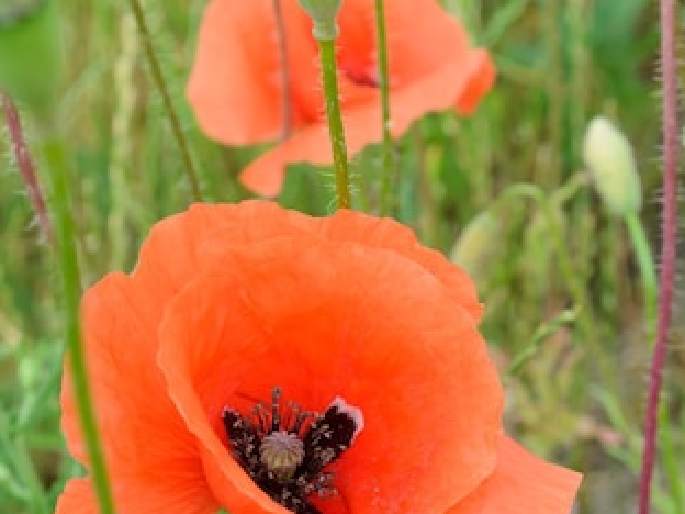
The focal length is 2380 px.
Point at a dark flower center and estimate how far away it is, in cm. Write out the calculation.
Location: (293, 449)
Edge pixels: (220, 416), (332, 473)
Size in pixels = √((332 - 220)² + (473 - 416)²) = 126 px
True size ≈ 1.9 cm
Distance = focal length · true size / size in pixels = 2380 · 1.9 / 126 = 35.9 cm
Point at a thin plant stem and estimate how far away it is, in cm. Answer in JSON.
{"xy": [679, 504], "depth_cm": 42.6}
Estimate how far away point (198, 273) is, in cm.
33.9
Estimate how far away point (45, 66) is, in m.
0.242
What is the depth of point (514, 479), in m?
0.340
